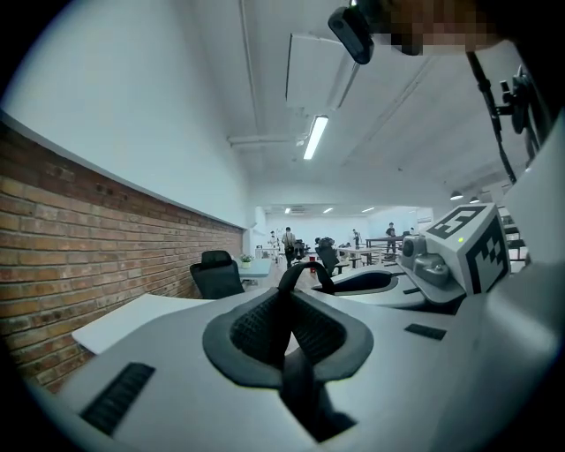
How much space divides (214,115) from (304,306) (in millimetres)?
2122

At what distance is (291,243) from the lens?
4.957 m

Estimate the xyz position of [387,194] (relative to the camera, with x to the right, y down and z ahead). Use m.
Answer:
(3.353, -0.910, 3.526)

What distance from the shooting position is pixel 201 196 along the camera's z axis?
126.7 centimetres

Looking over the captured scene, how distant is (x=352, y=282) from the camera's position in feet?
0.417

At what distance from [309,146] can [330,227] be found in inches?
118.83

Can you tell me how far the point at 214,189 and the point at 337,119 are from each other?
2571 mm

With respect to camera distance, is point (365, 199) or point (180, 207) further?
point (365, 199)

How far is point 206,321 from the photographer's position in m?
0.056

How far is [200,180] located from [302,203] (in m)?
2.787

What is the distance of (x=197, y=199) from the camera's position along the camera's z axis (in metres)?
1.176

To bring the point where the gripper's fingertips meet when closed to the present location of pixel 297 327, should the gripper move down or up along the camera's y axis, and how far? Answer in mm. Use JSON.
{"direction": "down", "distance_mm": 30}

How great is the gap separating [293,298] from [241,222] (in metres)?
2.980

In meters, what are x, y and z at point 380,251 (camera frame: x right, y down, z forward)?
(2.658, 0.752, 3.069)

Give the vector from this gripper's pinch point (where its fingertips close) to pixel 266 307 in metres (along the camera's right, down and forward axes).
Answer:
(-0.019, 0.006, -0.026)

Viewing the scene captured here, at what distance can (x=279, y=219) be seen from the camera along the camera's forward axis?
15.934 feet

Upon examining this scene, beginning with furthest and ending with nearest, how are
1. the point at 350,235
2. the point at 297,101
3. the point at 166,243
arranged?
the point at 350,235 → the point at 297,101 → the point at 166,243

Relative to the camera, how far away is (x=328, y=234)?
4571 millimetres

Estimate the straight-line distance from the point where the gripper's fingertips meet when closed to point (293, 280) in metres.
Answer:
0.008

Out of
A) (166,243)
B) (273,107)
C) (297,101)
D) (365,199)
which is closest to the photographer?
(166,243)

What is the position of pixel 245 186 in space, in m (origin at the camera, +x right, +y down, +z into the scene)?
(-0.944, -0.956, 3.339)

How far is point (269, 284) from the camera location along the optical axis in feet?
10.413

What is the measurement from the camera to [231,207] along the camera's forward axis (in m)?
2.260

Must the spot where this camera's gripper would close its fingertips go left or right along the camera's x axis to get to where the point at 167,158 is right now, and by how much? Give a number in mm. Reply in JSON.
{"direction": "left", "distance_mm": 828}

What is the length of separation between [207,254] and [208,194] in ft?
2.256

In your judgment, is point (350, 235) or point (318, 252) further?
point (350, 235)

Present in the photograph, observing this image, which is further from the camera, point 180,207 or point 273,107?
point 273,107
